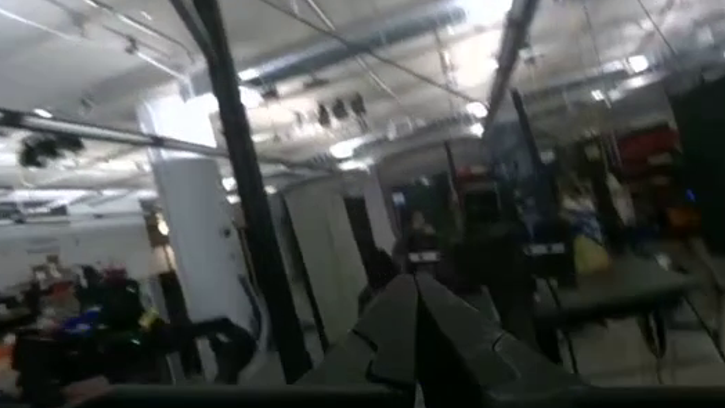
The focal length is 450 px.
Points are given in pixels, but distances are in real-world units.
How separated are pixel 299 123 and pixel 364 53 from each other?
3.730ft

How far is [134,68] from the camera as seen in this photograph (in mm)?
3663

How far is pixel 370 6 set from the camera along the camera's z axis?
3664 millimetres

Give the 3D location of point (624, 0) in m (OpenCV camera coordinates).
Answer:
(2.475, -1.917, 4.213)

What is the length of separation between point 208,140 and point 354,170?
149.9cm

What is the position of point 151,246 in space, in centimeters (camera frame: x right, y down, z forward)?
(-234.9, 48.2, 502.7)

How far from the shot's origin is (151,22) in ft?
10.497

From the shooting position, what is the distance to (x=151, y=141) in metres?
4.057

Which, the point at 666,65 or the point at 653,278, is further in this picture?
the point at 666,65

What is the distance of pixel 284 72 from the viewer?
12.854 ft

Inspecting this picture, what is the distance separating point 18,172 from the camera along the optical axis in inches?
188.81

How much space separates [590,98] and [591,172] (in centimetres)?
359.2

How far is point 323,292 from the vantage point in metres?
4.008

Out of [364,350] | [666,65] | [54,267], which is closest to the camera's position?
[364,350]

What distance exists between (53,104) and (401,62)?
122.27 inches

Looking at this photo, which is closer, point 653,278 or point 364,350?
point 364,350

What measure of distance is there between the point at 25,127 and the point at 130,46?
35.76 inches

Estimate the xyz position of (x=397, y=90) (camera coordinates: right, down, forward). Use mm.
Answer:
(375, -1193, 4778)

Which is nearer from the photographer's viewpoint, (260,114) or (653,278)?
(653,278)

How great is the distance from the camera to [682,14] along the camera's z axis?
4202mm

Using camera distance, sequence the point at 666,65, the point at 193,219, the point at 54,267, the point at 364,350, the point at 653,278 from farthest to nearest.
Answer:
the point at 54,267 → the point at 666,65 → the point at 193,219 → the point at 653,278 → the point at 364,350

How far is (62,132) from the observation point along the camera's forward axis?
10.968ft

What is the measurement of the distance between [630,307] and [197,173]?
363.8 centimetres
